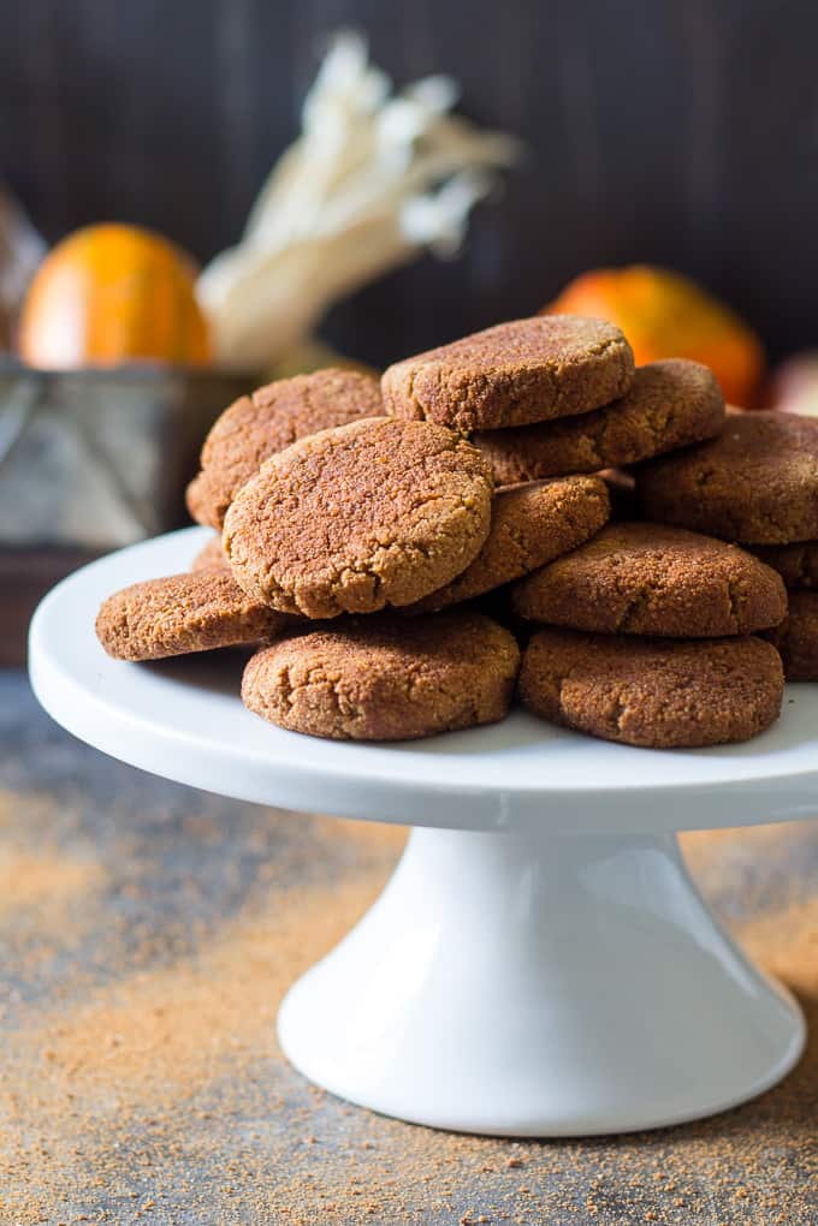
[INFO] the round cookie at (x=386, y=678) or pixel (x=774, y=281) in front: The round cookie at (x=386, y=678)
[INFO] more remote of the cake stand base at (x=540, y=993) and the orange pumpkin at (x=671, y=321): The orange pumpkin
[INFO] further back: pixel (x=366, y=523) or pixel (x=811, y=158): Pixel (x=811, y=158)
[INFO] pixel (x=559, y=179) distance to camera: 869 mm
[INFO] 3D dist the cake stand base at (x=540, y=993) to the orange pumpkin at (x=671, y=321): 359 mm
